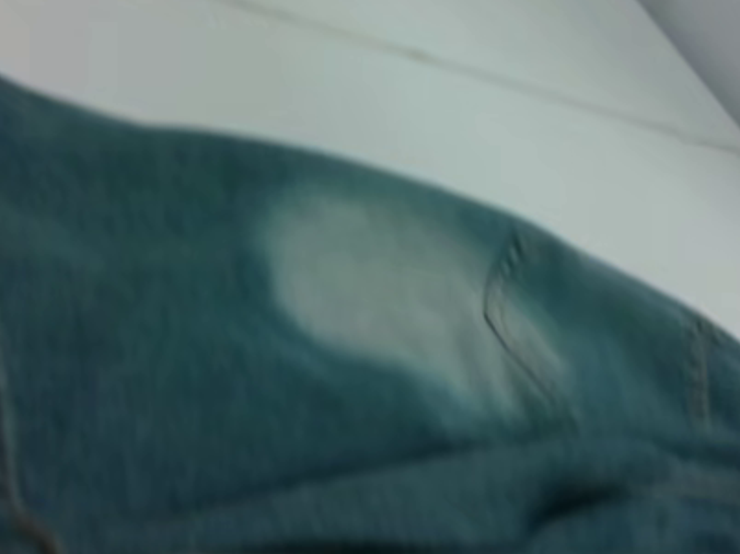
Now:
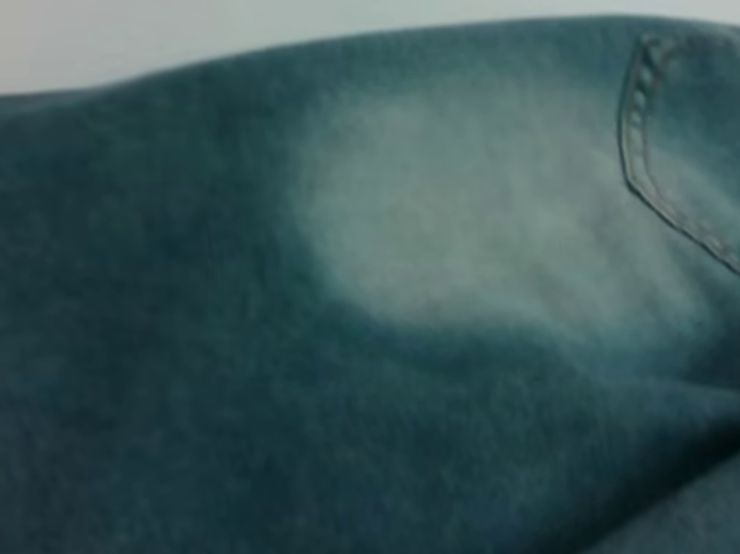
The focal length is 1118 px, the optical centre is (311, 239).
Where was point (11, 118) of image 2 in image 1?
[99, 121]
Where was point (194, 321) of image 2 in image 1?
[189, 277]
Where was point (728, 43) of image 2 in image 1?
[574, 256]
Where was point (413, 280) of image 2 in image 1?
[332, 312]
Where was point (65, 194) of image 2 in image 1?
[124, 176]
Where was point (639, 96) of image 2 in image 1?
[506, 267]
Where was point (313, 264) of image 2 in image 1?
[270, 277]
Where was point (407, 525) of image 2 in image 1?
[299, 440]
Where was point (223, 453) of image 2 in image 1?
[193, 354]
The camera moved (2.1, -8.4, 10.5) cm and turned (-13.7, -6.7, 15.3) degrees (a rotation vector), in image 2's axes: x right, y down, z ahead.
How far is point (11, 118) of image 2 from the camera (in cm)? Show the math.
In image 1: (99, 121)
Lens distortion: small
Corrected for the turn = (99, 121) rotated by (13.7, 6.7, -15.3) degrees = (163, -108)
Disparity in y = -108 - 118 = -226 px
Pixels from centre = -108 - 239 = -347 px
Depth = (focal length * move down - pixels from centre * move ahead) / disparity = (1118 * (-8.4) - (-347) * 10.5) / (-226) = (-9391.2 - (-3643.5)) / (-226) = -5747.7 / (-226) = 25.4 cm
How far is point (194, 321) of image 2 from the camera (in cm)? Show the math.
In image 1: (189, 277)
Lens distortion: small
Corrected for the turn = (189, 277) rotated by (13.7, 6.7, -15.3) degrees = (297, 24)
Disparity in y = 24 - 321 = -297 px
Pixels from centre = 24 - 239 = -215 px
Depth = (focal length * move down - pixels from centre * move ahead) / disparity = (1118 * (-8.4) - (-215) * 10.5) / (-297) = (-9391.2 - (-2257.5)) / (-297) = -7133.7 / (-297) = 24.0 cm
